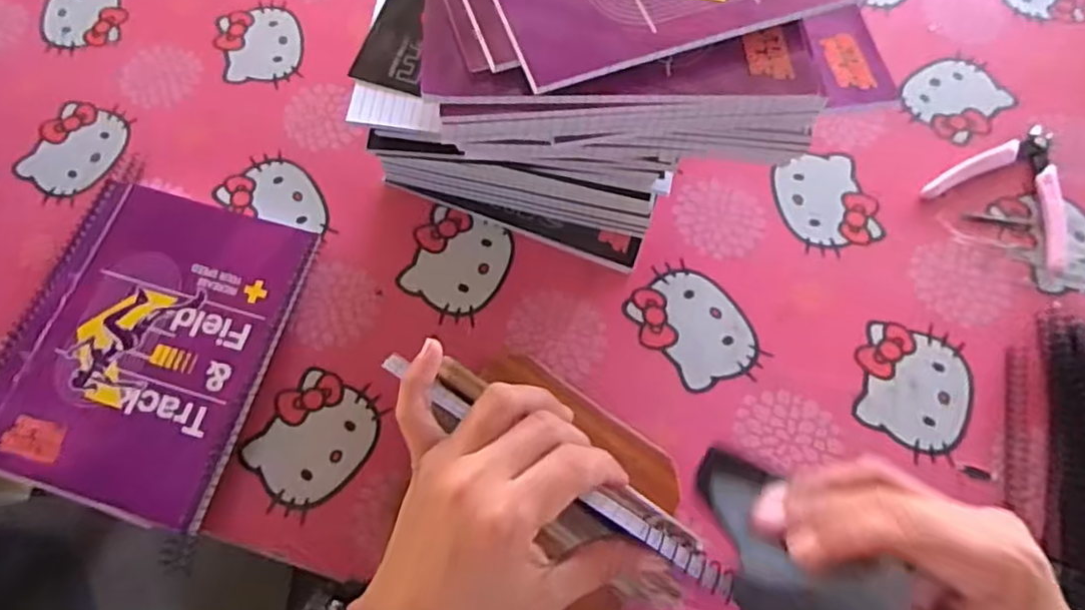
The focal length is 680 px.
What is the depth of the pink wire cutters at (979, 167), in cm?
51.0
